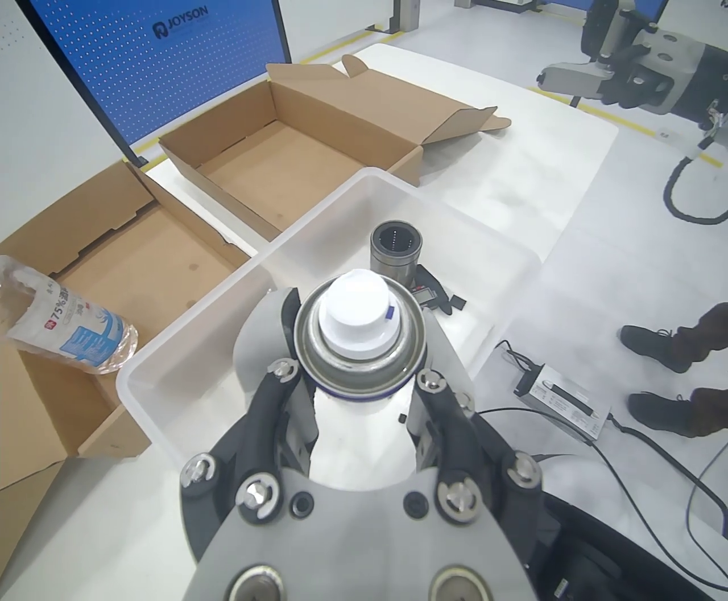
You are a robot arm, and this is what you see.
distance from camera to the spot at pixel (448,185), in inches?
15.9 inches.
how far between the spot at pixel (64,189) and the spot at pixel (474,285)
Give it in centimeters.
259.4 centimeters.
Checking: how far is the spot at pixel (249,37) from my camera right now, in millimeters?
1898 millimeters.
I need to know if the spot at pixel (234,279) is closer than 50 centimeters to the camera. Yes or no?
Yes.
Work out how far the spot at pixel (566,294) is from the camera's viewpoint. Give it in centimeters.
115.0 centimeters.
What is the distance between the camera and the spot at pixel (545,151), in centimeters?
43.6 centimeters.
